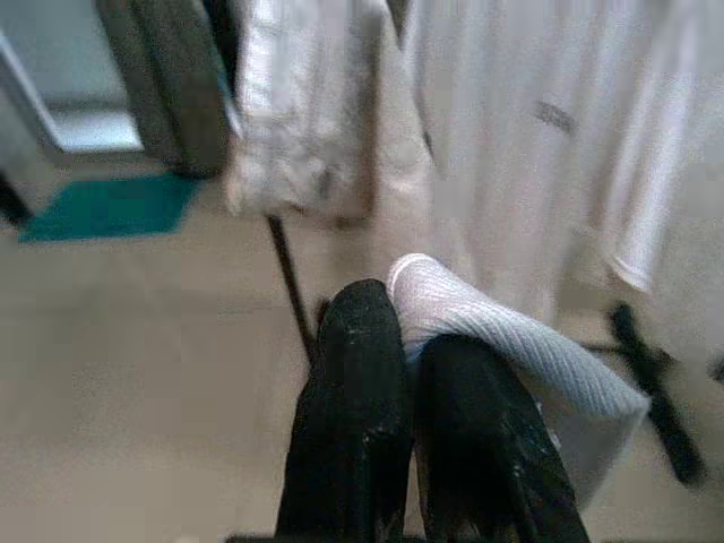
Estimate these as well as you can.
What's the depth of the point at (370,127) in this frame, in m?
The camera is 0.42 m from the point at (370,127).
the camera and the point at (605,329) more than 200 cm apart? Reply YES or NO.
NO
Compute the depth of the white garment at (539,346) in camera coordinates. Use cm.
About 7 cm from the camera.
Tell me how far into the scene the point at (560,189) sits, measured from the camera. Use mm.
Maybe 489 mm.
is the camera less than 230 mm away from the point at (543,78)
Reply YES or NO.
NO
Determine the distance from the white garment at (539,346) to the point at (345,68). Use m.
I get 0.36 m.
